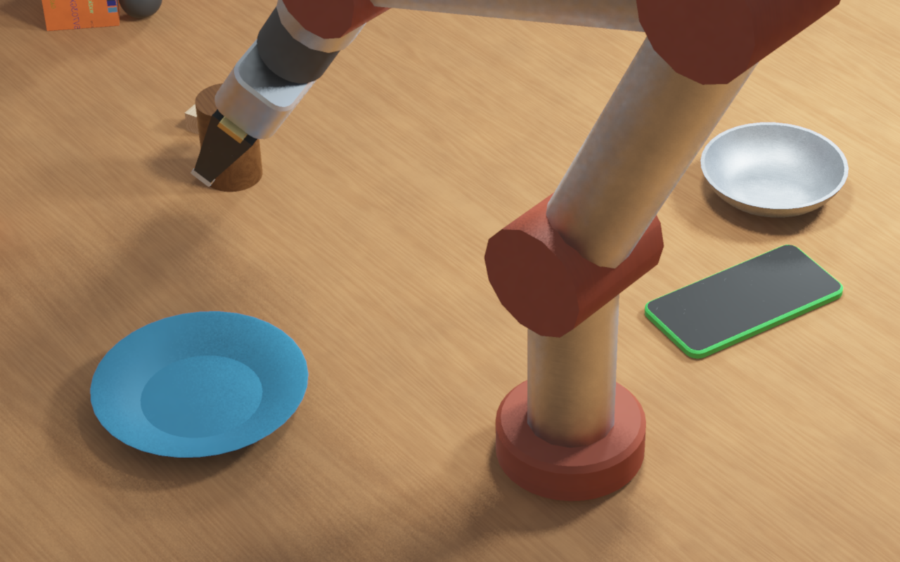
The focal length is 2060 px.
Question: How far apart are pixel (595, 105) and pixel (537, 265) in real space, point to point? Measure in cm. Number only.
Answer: 53

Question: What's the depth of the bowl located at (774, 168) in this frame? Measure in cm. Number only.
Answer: 178

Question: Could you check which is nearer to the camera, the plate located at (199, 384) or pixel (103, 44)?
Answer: plate located at (199, 384)

